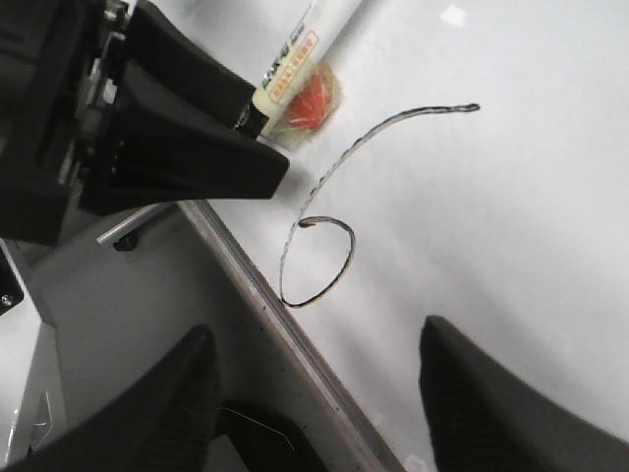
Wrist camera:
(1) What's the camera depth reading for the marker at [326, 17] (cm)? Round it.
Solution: 19
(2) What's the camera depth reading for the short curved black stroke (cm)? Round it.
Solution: 24
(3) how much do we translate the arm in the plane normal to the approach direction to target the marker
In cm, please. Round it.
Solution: right: 0; up: 8
